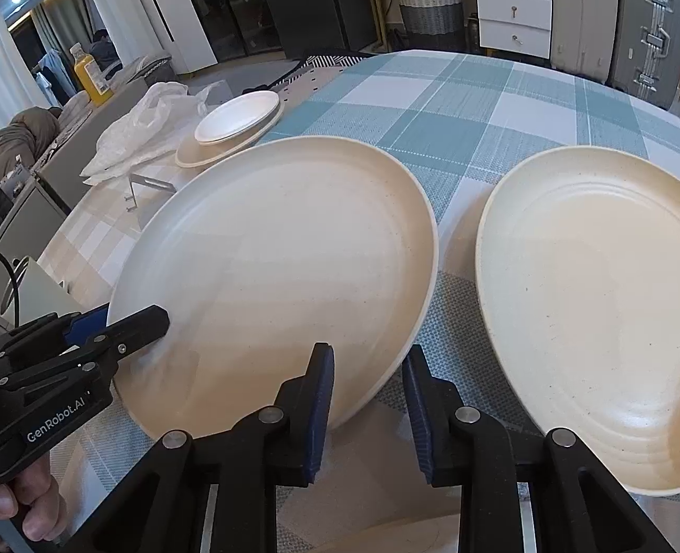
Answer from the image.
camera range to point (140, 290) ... 19 cm.
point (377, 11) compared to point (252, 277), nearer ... Point (252, 277).
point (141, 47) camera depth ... 212 cm.
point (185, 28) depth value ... 203 cm.
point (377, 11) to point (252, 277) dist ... 212 cm.
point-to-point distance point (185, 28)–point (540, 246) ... 330 cm.
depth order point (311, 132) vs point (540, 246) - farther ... Point (311, 132).
